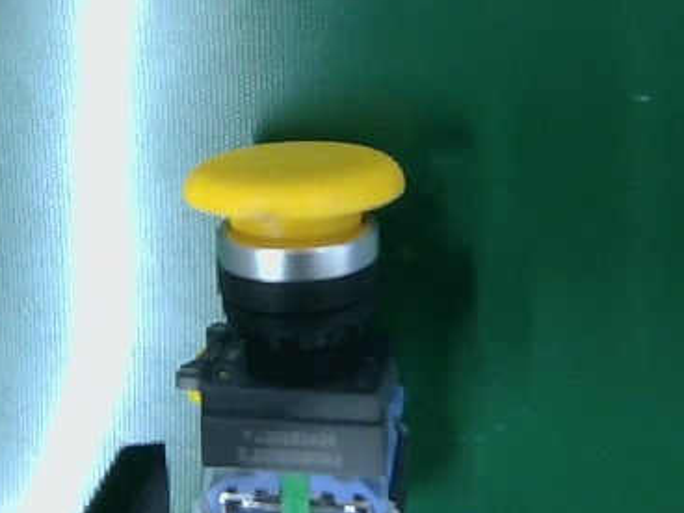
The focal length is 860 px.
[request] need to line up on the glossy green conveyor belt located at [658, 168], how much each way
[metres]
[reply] 0.045 m right / 0.053 m up.
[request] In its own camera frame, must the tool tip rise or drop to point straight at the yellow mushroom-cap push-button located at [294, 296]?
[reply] Up.
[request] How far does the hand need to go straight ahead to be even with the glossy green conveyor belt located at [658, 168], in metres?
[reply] Approximately 0.012 m.
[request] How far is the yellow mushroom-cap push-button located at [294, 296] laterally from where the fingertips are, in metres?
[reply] 0.023 m left.
